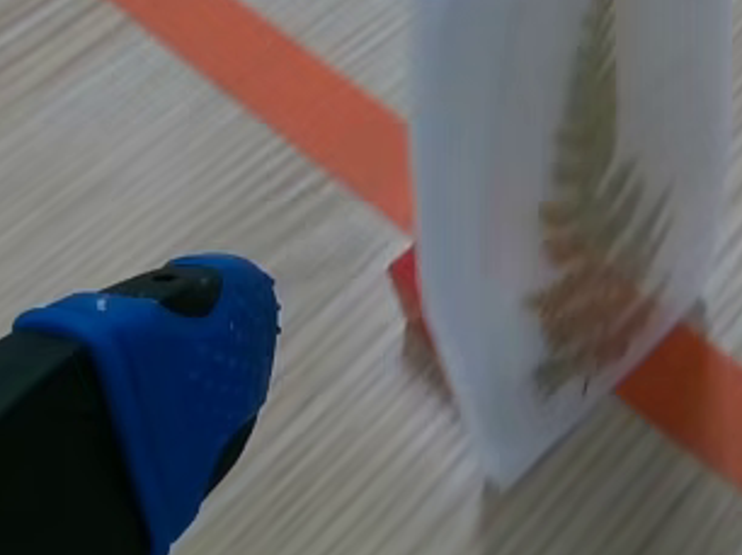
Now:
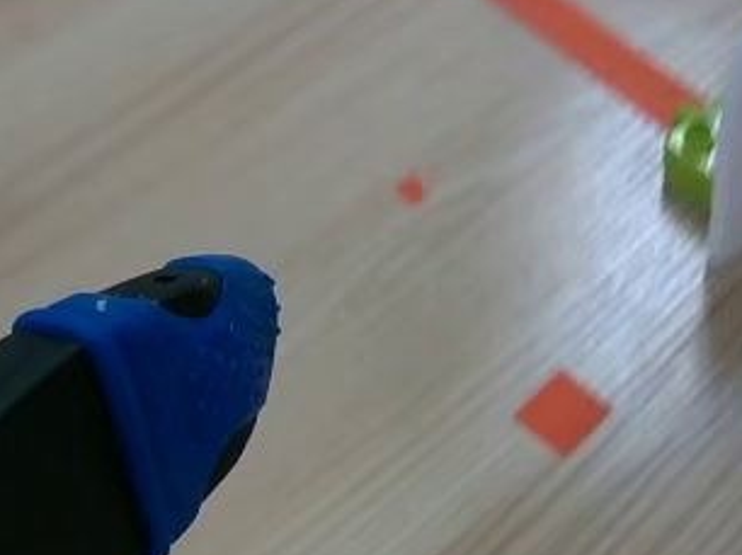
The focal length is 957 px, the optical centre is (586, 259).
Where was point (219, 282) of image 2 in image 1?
on the gripper
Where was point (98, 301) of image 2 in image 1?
on the gripper
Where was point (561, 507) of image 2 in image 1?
out of view
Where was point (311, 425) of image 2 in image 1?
out of view
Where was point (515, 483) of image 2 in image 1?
out of view
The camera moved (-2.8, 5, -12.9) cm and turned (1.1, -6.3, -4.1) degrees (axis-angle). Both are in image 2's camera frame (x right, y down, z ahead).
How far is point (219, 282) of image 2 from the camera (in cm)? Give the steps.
In image 1: it moves with the camera, so can't triangulate
Depth ≈ 10.0 cm
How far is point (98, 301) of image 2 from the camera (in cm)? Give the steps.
In image 1: it moves with the camera, so can't triangulate
Depth ≈ 8.7 cm
